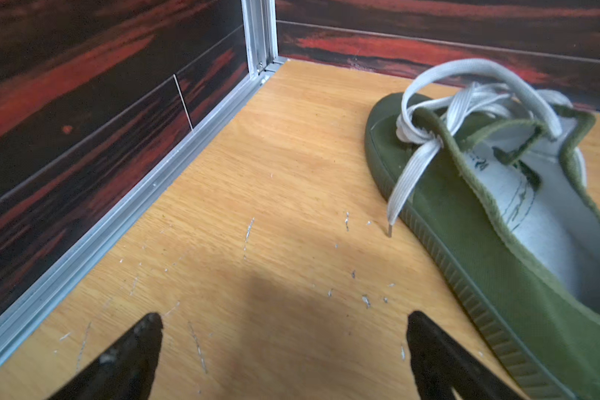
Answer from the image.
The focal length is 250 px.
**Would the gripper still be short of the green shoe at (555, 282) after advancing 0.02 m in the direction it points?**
Yep

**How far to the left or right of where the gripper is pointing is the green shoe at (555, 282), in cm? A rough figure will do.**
Right: 15 cm

